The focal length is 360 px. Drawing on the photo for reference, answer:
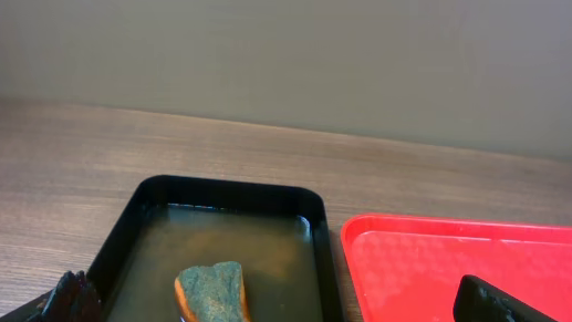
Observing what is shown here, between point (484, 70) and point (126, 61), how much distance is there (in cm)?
57.1

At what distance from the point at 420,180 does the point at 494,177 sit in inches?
5.22

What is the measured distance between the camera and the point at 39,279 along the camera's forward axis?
28.7 centimetres

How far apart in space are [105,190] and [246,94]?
0.279 m

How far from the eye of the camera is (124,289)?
11.16 inches

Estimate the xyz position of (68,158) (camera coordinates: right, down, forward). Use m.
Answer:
(-0.280, -0.003, 0.452)

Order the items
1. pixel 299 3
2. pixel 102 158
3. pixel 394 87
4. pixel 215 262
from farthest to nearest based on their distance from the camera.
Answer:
1. pixel 394 87
2. pixel 299 3
3. pixel 102 158
4. pixel 215 262

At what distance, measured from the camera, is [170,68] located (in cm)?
57.5

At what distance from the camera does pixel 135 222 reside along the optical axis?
0.333 m

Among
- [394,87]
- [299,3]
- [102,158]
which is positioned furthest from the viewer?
[394,87]

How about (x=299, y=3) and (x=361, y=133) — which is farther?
(x=361, y=133)

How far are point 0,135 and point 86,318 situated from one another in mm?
526

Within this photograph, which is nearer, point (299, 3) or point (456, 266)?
point (456, 266)

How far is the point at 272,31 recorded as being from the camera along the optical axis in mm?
550

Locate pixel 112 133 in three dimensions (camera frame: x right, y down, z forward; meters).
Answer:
(-0.258, -0.041, 0.527)

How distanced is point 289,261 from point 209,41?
37.6 centimetres

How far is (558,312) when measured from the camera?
1.069 feet

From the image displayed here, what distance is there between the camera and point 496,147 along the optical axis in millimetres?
647

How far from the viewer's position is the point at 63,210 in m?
0.365

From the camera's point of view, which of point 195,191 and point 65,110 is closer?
point 195,191

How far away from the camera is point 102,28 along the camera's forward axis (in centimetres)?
54.5

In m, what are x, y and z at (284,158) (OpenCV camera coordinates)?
(-0.002, -0.003, 0.524)

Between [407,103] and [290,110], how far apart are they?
0.196 m
